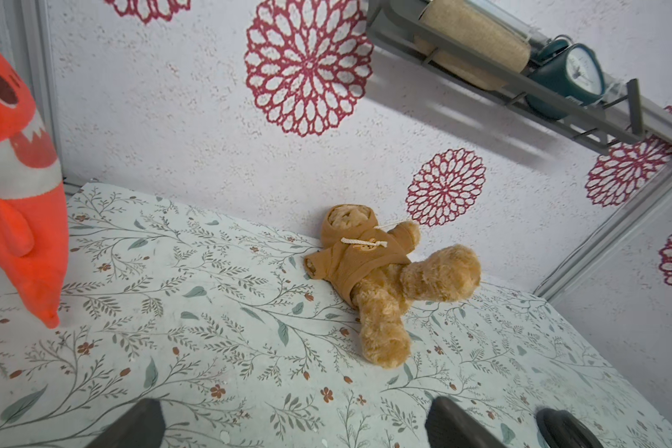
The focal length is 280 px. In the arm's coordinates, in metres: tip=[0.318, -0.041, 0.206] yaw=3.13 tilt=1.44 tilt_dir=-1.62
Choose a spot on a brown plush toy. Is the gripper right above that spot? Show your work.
Brown plush toy: pixel (362, 261)
Spot straight below the gripper: below the picture
Offset right in the picture ≈ 0.141 m
Offset up in the picture ≈ 0.308 m
Picture right, in the arm's axes = (cos(yaw), sin(yaw)) = (cos(3.13), sin(3.13)) = (-1.000, 0.012)
Picture up, in the arm's axes = (-sin(yaw), cos(yaw)) = (-0.012, -1.000)
Move = offset right × picture right + offset up × picture up = 0.141 × (-1.000, 0.012) + 0.308 × (-0.012, -1.000) = (-0.145, -0.306) m
New position = tip + move = (0.318, -0.041) + (-0.145, -0.306) = (0.173, -0.347) m
Length of the move = √((-0.145)² + (-0.306)²) = 0.339 m
Lined up (within 0.02 m)? 0.339 ≥ 0.02, so no
